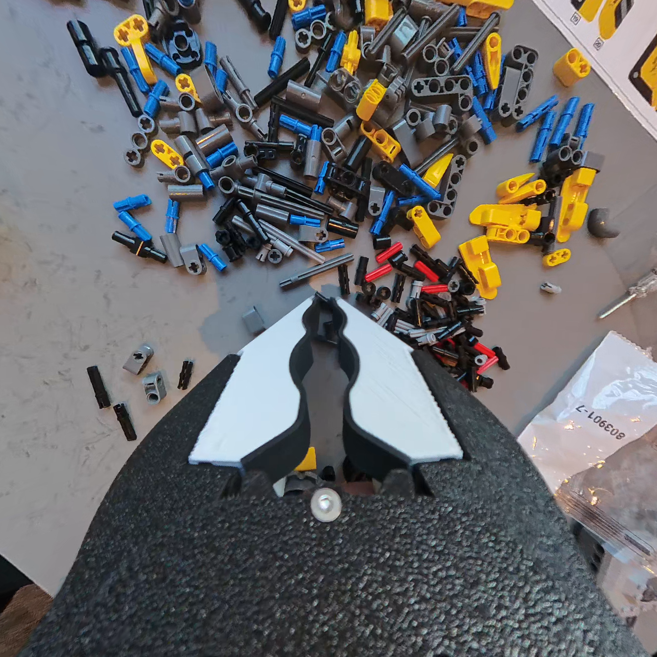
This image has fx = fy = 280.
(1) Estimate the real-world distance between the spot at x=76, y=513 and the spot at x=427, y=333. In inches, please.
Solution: 9.3in
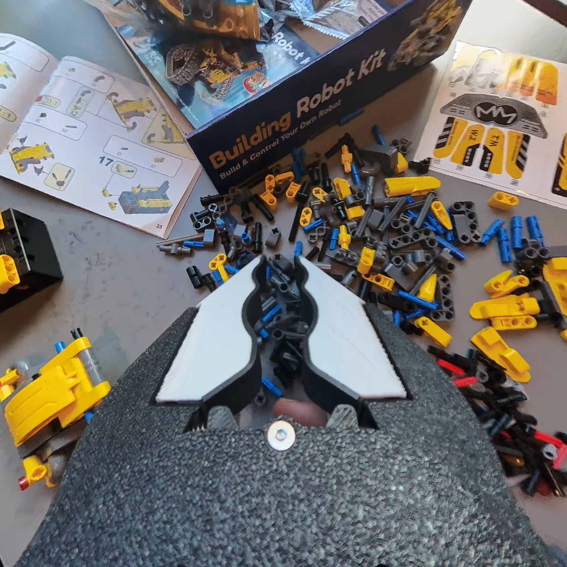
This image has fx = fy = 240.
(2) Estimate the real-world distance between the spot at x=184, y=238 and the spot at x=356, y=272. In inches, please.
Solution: 5.2in
